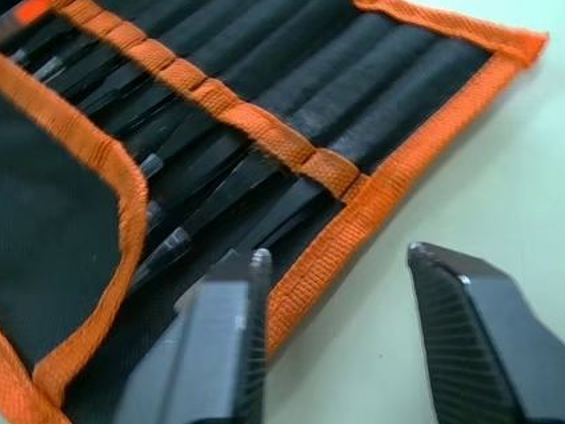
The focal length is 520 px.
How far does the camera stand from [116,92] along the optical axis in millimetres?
168

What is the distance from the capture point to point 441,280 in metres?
0.080

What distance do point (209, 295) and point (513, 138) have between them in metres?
0.106

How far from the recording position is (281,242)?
13.2 centimetres

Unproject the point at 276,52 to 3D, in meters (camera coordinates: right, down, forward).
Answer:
(-0.002, -0.051, 0.167)

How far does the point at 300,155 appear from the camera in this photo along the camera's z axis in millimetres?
142

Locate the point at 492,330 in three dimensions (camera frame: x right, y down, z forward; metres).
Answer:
(0.027, 0.015, 0.065)

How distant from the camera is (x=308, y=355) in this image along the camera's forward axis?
120mm

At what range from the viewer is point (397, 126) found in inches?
5.66

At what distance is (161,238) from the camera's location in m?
0.139

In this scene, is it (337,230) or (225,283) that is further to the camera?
(337,230)

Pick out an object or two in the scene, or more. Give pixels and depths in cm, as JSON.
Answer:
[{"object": "tweezers", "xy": [239, 187], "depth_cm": 14.1}]

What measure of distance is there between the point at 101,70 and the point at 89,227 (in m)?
0.060

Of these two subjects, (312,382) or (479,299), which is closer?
(479,299)

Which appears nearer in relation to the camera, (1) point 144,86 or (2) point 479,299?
(2) point 479,299

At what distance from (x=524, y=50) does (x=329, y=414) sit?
0.116 m

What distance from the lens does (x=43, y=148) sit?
16.2cm

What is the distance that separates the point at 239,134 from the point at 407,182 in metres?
0.050
